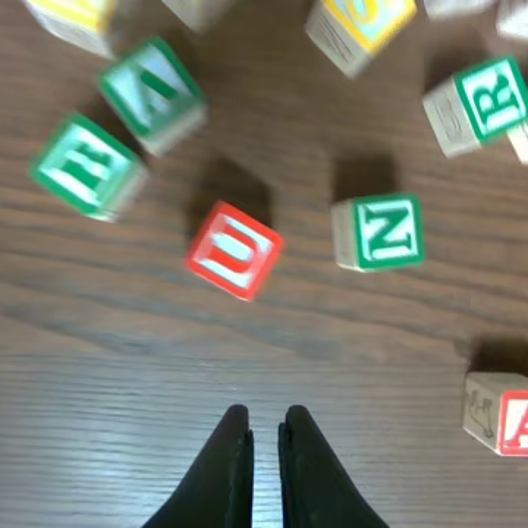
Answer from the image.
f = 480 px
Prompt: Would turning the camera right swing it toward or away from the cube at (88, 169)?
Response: Away from

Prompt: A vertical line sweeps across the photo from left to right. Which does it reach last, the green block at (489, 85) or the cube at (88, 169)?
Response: The green block

